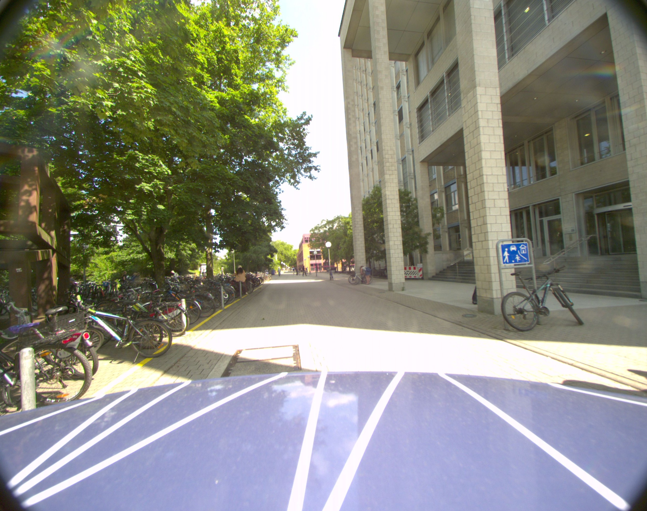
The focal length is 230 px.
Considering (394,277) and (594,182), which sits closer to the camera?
(394,277)

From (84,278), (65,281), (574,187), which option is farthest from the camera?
(84,278)

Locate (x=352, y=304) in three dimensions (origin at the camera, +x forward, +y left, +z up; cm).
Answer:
(882, -109, -182)

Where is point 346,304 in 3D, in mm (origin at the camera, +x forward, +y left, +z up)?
(8894, -858, -1829)

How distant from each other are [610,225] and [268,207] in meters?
18.2

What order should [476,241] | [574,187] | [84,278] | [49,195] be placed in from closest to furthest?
[476,241] < [49,195] < [574,187] < [84,278]

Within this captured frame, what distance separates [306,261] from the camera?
7224 cm

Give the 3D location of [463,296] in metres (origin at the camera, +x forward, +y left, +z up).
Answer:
(9.18, -5.61, -1.57)

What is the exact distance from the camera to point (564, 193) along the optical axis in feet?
42.0

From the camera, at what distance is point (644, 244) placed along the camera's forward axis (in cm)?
645

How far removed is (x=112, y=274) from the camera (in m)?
24.3

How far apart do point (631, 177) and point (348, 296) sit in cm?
1010

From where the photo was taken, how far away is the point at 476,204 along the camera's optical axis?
18.7ft

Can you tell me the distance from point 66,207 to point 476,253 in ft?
46.1

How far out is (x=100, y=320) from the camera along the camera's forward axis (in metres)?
7.17

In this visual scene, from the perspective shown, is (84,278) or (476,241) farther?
(84,278)

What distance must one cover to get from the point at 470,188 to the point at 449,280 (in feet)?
35.0

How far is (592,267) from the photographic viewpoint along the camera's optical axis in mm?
9180

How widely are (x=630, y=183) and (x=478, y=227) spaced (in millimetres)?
5526

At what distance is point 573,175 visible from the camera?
12318 millimetres

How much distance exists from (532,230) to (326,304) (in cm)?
1484

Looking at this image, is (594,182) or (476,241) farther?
(594,182)

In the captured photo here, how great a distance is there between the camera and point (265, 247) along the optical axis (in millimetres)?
52073
